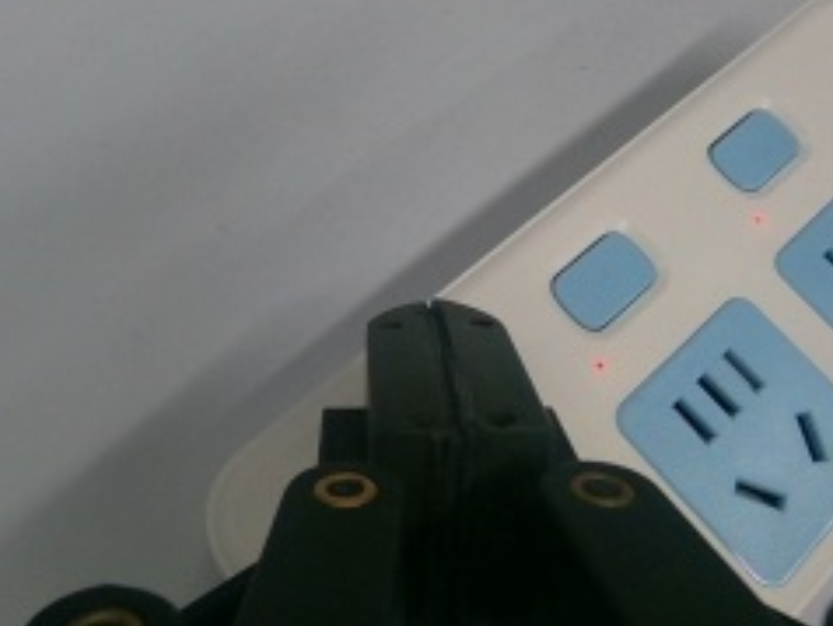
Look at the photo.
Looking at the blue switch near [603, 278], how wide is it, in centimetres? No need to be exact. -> 1 centimetre
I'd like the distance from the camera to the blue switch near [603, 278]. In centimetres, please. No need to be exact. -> 12 centimetres
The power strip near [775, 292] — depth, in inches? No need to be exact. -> 5 inches
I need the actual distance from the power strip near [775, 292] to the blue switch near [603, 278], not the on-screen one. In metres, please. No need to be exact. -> 0.03 metres
